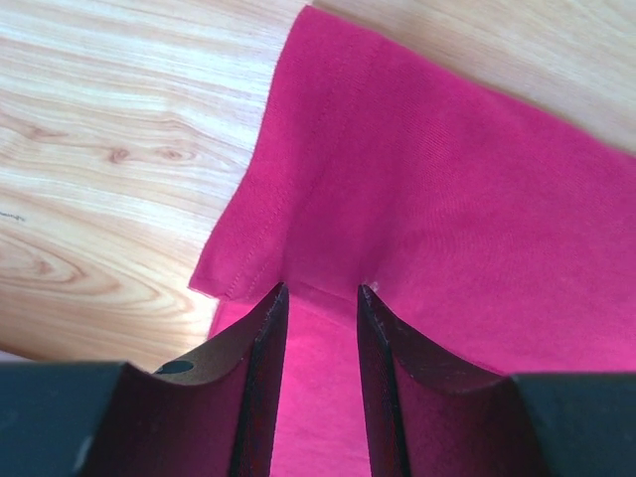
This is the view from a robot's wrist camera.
[request] Which way should I jog the tool to line it up with the cloth @ <402, 179>, left or right?
A. left
B. right
[reply] B.
[request] How far in front of the end effector tip, along its axis, is the cloth @ <402, 179>?
[reply] 19 mm
